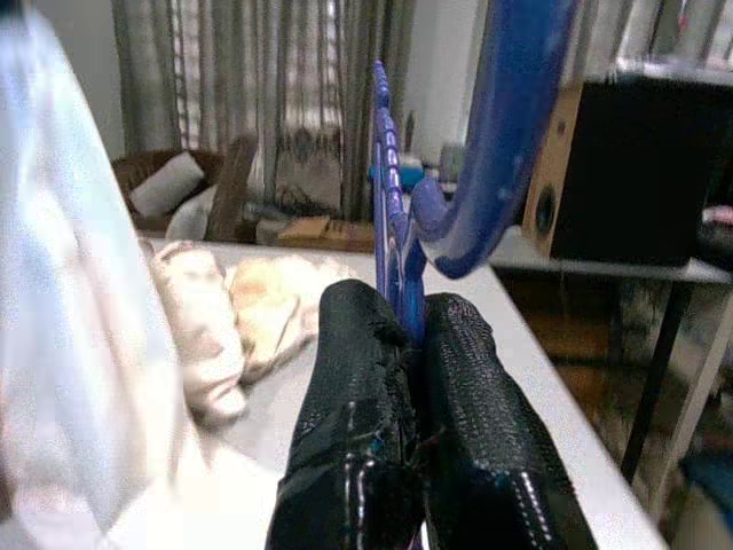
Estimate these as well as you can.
the surface at (x=576, y=217) observed depth: 35.7 inches.
the surface at (x=387, y=191) depth value: 4.6 inches.
estimated 3D distance, the surface at (x=387, y=191) to the surface at (x=576, y=217): 35.3 inches.
the surface at (x=261, y=425) depth: 16.4 inches.
distant one of the surface at (x=67, y=226), the surface at (x=662, y=489): The surface at (x=662, y=489).
foreground pick, the surface at (x=661, y=70) vs the surface at (x=440, y=362): The surface at (x=440, y=362).
dist the surface at (x=662, y=489) to the surface at (x=67, y=226): 50.0 inches.
